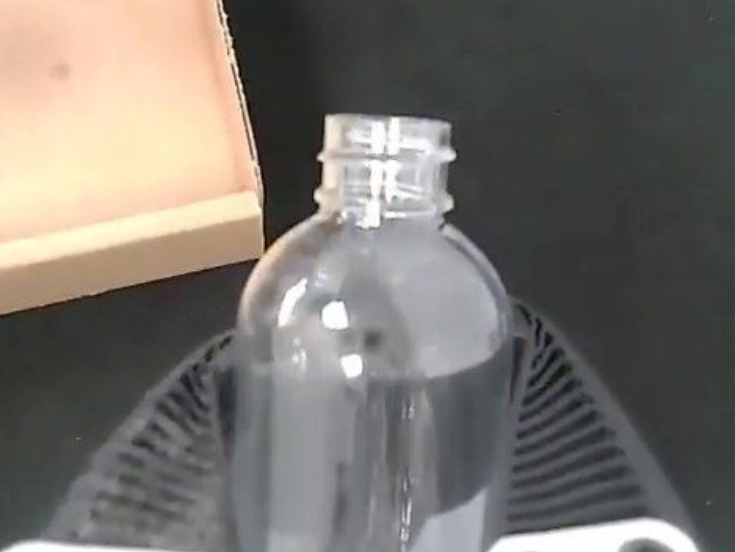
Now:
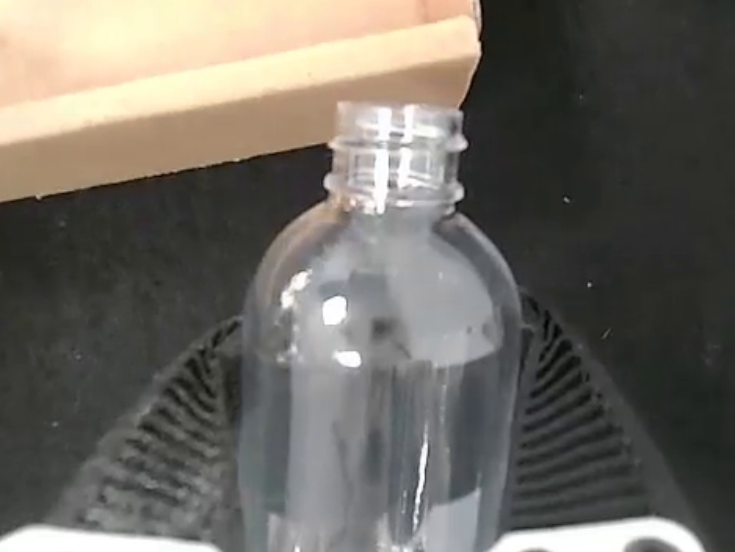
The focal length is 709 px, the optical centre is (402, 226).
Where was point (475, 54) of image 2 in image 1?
[260, 215]
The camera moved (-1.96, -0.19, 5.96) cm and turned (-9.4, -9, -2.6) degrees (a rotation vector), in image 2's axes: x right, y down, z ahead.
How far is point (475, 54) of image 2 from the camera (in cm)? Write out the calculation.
In image 1: (260, 215)
Lens distortion: small
Without the rotation = (260, 215) rotated by (9.4, 9, 2.6) degrees = (375, 94)
Parallax in x = 375 - 475 = -100 px
Pixels from centre = 375 - 402 = -27 px
Depth = (focal length × move right - pixels from centre × move ahead) / parallax = (709 × (-1.96) - (-27) × 5.96) / (-100) = (-1389.64 - (-160.92)) / (-100) = -1228.72 / (-100) = 12.3 cm
